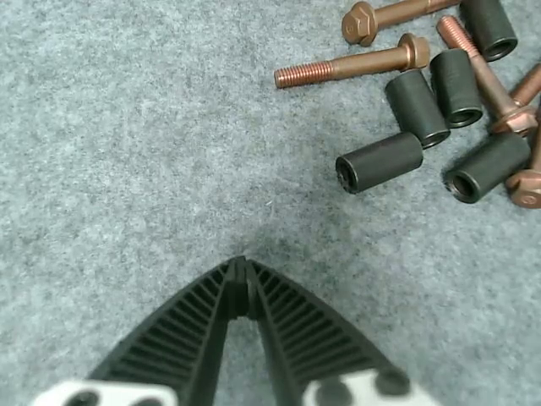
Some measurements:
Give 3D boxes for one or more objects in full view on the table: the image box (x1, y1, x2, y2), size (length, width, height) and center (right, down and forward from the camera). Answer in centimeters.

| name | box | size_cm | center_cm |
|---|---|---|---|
| copper-colored flange bolt | [437, 16, 538, 134] | [7.3, 1.9, 1.5] | [10.5, -6.4, 19.2] |
| copper-colored flange bolt | [274, 34, 429, 88] | [7.4, 1.6, 1.6] | [3.9, -6.8, 18.8] |

